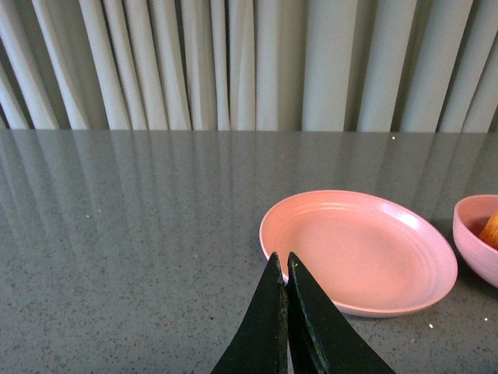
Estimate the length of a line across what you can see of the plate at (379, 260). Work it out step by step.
Actual span ~ 19.1 cm
Edges: (274, 205), (442, 297)
Span in pixels = sqrt((442 - 274)**2 + (297 - 205)**2) = 192 px
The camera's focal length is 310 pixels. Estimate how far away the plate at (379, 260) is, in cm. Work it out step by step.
Depth = focal length * actual span / span in pixels = 310 * 19.1 / 192 = 30.8 cm
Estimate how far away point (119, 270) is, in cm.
32.2
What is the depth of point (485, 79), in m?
0.66
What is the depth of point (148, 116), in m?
0.71
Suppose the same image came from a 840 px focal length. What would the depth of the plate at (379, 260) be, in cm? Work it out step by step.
Depth = focal length * actual span / span in pixels = 840 * 19.1 / 192 = 83.6 cm
